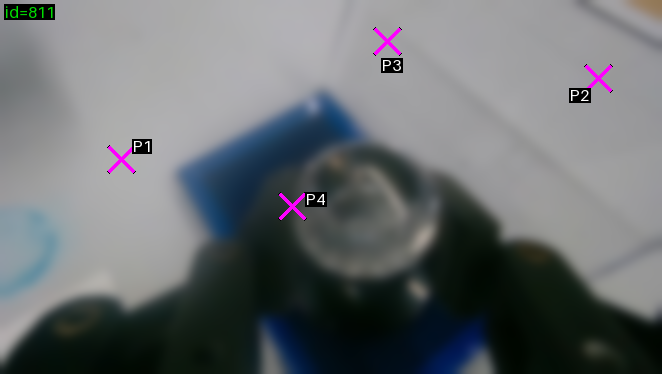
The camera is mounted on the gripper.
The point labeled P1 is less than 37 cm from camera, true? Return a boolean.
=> true
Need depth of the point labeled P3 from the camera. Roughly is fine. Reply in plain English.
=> Roughly 22 cm from the viewpoint.
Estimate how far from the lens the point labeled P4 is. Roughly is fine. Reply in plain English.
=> Looks like 9 cm.
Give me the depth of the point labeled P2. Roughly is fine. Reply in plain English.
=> The depth is 20 cm.
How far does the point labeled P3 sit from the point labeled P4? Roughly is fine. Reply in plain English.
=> roughly 17 cm
